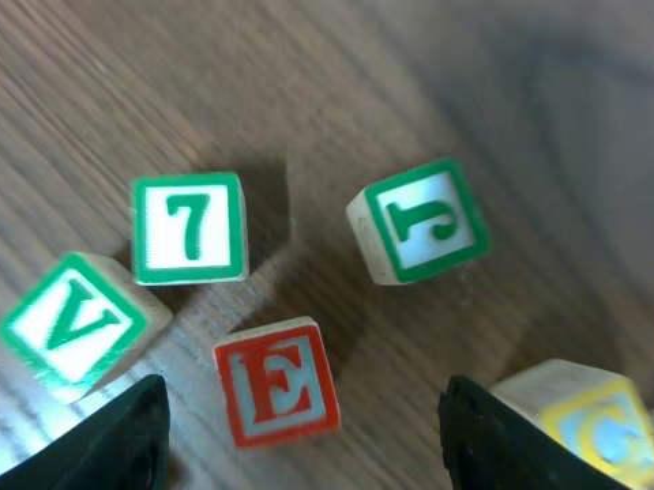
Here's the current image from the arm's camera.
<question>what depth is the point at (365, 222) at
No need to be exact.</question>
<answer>5 inches.</answer>
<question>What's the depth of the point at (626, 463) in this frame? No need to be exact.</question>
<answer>5 inches.</answer>
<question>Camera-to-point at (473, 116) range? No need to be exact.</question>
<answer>7 inches.</answer>
